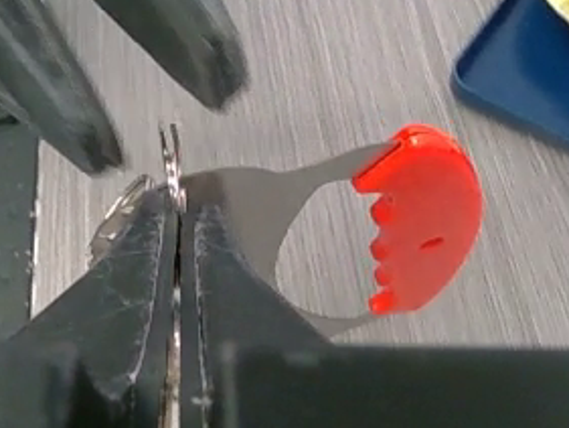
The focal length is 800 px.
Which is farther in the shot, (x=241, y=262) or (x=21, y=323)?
(x=21, y=323)

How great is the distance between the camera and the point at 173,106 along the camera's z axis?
442mm

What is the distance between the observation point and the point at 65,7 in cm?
48.8

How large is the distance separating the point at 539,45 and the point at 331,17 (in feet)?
0.372

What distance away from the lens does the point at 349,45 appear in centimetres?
44.5

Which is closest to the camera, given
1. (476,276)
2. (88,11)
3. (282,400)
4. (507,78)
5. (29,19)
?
(282,400)

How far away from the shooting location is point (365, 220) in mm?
397

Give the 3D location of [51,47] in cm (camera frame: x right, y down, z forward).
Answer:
(-3.3, -2.4, 11.0)

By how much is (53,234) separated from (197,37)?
31.7cm

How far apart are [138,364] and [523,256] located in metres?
0.329

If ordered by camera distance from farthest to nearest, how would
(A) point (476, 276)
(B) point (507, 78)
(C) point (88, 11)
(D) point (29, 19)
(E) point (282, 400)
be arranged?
(C) point (88, 11) > (B) point (507, 78) > (A) point (476, 276) > (D) point (29, 19) > (E) point (282, 400)

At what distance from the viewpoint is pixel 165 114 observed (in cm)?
44.0

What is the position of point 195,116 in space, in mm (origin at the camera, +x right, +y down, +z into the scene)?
(-50, -54, 437)

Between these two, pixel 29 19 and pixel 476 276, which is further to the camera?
pixel 476 276

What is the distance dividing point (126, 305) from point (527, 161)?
13.36 inches

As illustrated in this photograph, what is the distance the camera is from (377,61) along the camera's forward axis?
43.8 cm

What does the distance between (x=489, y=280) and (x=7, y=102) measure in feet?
0.946

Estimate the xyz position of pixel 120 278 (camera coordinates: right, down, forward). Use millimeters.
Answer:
(-21, 8, 101)

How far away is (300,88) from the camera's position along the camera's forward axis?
43.7 centimetres

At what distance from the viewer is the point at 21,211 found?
42.3cm

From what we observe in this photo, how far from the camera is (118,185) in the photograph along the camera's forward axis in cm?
42.3

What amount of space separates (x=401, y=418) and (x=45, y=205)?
1.350 ft

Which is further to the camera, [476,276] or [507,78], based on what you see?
[507,78]
